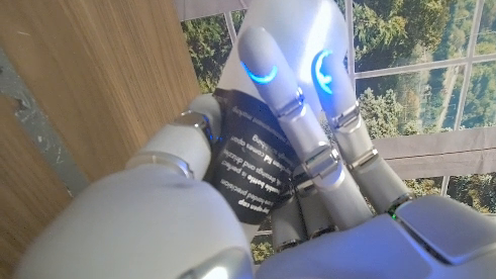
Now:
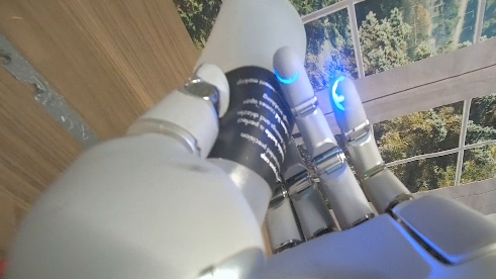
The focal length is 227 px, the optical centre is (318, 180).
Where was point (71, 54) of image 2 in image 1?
[70, 75]
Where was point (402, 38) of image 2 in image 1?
[394, 115]
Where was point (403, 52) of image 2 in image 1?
[394, 126]
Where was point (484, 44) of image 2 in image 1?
[462, 133]
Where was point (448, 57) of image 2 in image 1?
[431, 137]
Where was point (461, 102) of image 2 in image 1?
[440, 177]
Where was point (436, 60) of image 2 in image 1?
[422, 138]
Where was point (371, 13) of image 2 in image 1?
[369, 89]
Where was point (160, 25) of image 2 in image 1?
[169, 61]
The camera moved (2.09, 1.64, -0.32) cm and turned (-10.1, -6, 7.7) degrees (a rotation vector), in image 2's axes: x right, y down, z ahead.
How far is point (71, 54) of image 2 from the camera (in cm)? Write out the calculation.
In image 1: (70, 75)
Lens distortion: small, but non-square pixels can throw off triangulation
Depth by eye ≈ 22.9 cm
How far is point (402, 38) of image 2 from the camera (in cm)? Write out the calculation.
In image 1: (394, 115)
Lens distortion: small, but non-square pixels can throw off triangulation
Depth by eye ≈ 39.4 cm
